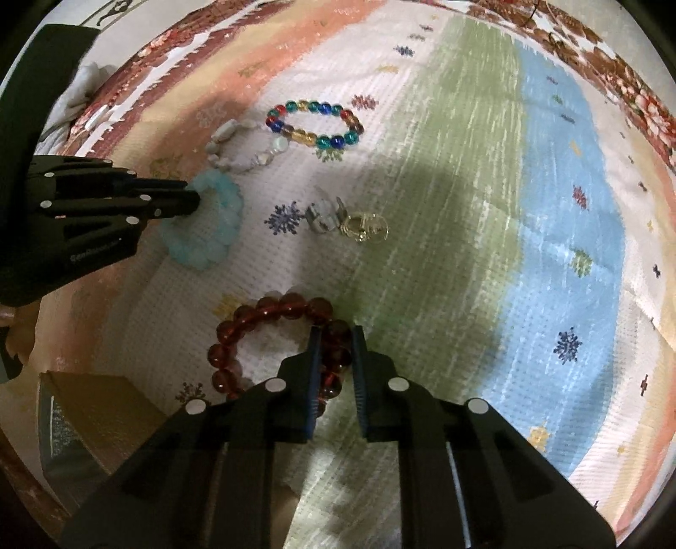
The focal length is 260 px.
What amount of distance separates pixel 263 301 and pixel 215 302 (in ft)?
0.099

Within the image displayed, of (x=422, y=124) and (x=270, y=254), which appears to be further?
(x=422, y=124)

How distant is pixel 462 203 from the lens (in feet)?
0.453

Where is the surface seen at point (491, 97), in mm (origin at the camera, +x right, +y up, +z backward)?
(140, 161, -166)

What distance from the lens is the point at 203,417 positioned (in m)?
0.060

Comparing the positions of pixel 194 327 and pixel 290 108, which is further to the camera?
pixel 290 108

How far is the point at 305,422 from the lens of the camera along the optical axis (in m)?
0.067

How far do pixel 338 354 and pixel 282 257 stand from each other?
5.9 centimetres

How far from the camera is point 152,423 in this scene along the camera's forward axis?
0.357 feet

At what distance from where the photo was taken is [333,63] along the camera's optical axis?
0.189 metres

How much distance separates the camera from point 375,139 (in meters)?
0.156

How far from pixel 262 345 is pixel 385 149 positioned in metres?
0.139

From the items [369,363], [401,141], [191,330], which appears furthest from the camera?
[401,141]

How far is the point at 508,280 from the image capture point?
122 millimetres

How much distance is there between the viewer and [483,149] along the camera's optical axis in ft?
0.490

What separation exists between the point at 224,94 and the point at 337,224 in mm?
190

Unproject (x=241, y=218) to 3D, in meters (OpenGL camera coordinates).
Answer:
(-0.058, 0.033, -0.146)
